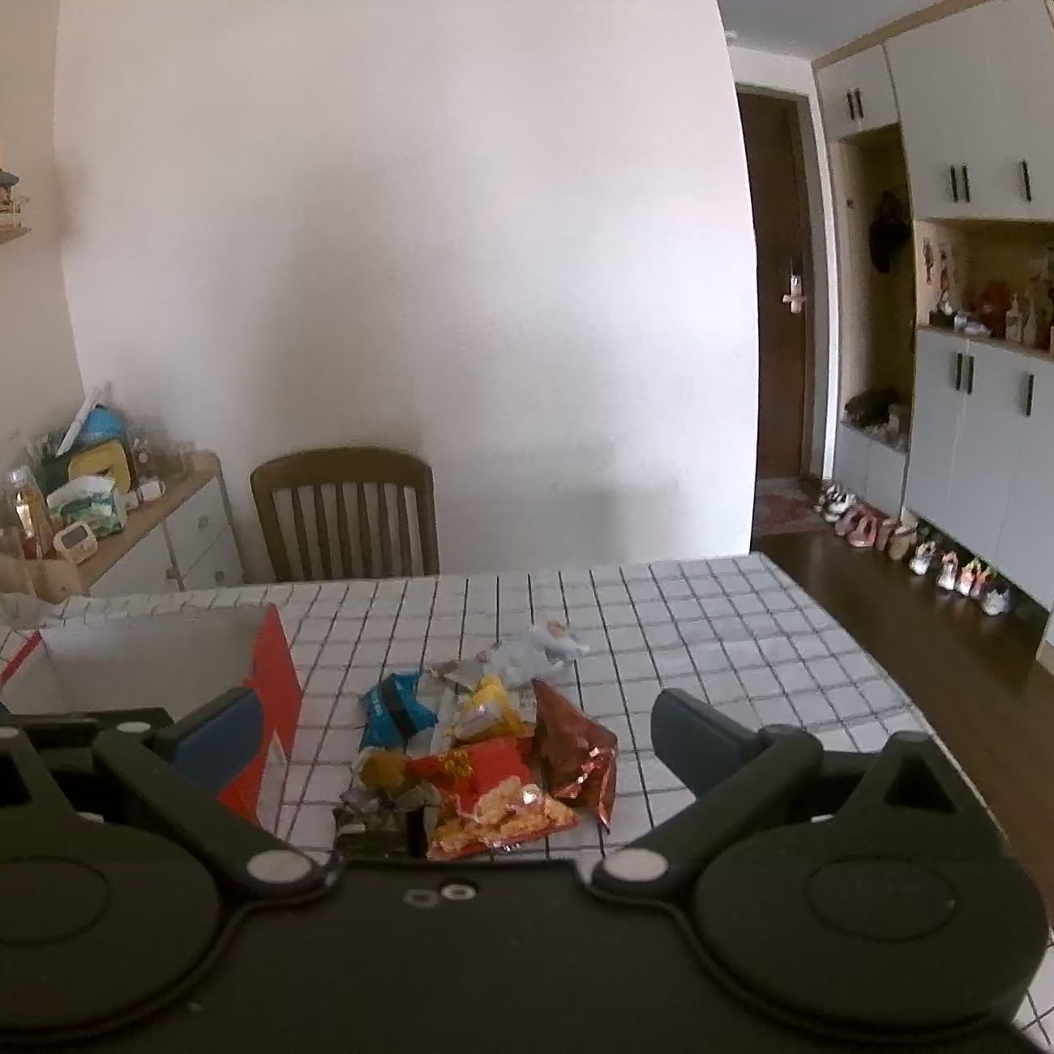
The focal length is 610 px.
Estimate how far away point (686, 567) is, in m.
0.690
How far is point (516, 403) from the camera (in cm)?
125.1
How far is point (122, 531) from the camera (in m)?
0.917
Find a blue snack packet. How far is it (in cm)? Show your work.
Pixel: (393, 711)
Edges: (366, 710), (431, 710)
Size in the image = 431 - 366 = 65 px
True size ≈ 5.2 cm
Depth = focal length × true size / size in the image = 610 × 5.2 / 65 = 48.8 cm
